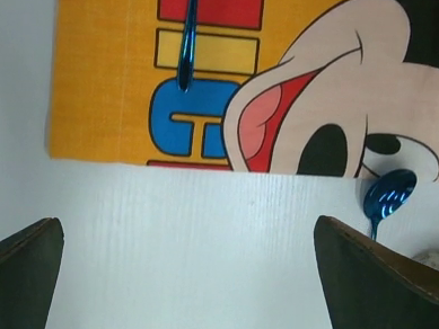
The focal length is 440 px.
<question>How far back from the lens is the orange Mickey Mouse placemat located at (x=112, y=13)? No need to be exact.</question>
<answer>11 inches</answer>
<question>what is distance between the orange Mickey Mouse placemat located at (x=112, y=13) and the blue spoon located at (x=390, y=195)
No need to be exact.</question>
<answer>10 inches</answer>
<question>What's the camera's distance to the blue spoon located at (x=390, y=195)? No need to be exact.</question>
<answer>14 inches</answer>
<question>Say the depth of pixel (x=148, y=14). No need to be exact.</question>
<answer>12 inches</answer>
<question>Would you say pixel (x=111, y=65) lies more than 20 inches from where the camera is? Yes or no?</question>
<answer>No</answer>
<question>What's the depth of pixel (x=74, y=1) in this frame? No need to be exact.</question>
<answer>11 inches</answer>
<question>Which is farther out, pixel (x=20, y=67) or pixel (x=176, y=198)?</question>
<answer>Pixel (x=176, y=198)</answer>
